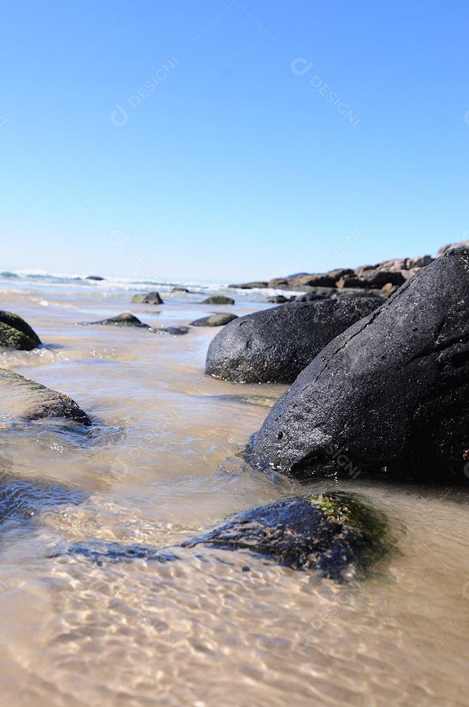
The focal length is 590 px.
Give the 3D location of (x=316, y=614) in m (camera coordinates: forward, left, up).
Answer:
(2.09, -0.29, -0.92)

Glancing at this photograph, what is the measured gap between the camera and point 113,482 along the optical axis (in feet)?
11.0

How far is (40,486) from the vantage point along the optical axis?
311 cm

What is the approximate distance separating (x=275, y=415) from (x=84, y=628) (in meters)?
2.40

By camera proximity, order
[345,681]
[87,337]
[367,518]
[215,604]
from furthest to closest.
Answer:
[87,337] > [367,518] > [215,604] > [345,681]

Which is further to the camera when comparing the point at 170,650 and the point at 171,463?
the point at 171,463

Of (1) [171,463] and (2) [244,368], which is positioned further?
(2) [244,368]

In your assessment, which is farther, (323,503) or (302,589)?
(323,503)

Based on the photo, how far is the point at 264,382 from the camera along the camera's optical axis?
6934 millimetres

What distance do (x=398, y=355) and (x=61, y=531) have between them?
7.23 ft

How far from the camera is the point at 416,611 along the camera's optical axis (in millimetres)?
2152

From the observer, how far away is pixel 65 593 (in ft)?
6.86

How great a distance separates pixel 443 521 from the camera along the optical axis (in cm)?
300

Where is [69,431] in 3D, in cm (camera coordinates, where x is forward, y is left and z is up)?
(412, 115, -54)

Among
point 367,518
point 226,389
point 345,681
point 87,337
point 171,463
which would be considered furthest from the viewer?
point 87,337

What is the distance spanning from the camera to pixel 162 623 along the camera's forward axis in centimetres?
196

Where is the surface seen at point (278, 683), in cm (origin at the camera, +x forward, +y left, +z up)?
(174, -13, -97)

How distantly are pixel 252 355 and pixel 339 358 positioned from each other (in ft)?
10.3

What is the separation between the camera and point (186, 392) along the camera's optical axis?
6148mm

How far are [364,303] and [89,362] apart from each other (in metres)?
3.55

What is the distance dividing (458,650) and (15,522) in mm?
1861

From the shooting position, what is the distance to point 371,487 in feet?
11.4

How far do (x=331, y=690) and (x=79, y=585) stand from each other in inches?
37.4
